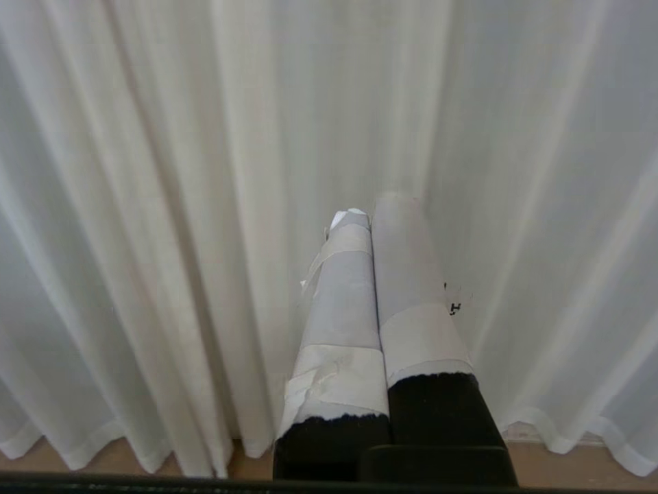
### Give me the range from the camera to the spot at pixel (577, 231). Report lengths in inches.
27.7 inches.

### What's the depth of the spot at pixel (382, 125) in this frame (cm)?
60.8 centimeters.

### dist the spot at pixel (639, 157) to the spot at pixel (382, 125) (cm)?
36.1 centimeters.

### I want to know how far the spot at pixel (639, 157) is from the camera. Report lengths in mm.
607 millimeters.

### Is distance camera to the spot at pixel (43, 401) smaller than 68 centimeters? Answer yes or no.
No.

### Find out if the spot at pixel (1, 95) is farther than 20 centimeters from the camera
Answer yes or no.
Yes.

